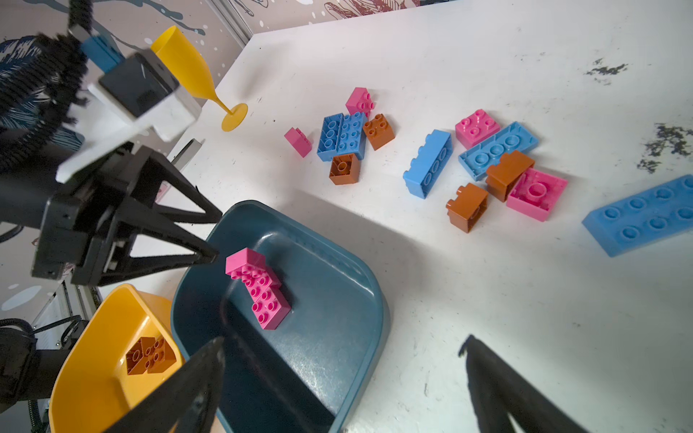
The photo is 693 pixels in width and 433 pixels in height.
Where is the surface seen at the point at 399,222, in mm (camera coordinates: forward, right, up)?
(275, 61, -12)

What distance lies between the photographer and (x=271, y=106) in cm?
50.1

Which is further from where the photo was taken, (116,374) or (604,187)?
(116,374)

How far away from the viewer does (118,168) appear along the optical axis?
0.19 meters

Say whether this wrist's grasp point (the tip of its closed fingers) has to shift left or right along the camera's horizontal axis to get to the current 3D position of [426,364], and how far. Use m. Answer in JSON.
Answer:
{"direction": "right", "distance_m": 0.071}

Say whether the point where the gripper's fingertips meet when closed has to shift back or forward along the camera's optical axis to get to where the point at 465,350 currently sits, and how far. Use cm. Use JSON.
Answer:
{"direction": "forward", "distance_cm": 11.0}

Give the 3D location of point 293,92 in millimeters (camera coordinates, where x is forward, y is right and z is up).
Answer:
(485, -104, 222)

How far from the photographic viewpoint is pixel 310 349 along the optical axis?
258 mm

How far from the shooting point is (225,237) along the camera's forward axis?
1.041 feet

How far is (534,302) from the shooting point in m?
0.20

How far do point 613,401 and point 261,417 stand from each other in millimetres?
263

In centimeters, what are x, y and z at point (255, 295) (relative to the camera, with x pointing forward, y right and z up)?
(28.8, -10.7, -9.3)

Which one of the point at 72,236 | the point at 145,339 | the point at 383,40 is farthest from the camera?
the point at 383,40

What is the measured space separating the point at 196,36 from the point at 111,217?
708 millimetres

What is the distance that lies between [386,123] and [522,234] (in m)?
0.19

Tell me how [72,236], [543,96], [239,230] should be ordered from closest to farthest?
[72,236], [543,96], [239,230]

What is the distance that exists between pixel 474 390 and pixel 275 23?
804 mm

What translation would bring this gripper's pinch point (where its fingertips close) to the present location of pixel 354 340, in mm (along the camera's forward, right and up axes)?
(148, 10, -69)

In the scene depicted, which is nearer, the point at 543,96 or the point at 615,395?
the point at 615,395

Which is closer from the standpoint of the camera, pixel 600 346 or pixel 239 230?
pixel 600 346

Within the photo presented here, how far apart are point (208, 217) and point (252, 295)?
100 millimetres

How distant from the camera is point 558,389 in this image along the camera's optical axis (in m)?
0.17

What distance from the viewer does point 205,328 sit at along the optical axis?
295 mm

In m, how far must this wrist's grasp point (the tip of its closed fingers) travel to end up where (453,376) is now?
0.16

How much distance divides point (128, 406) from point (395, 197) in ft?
1.48

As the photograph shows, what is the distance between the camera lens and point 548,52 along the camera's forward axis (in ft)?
0.92

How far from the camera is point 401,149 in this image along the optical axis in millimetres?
315
